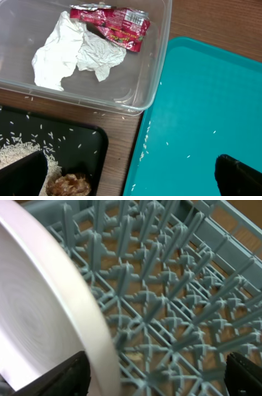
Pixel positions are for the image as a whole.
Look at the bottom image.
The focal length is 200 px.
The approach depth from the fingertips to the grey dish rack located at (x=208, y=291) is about twenty-three centimetres.
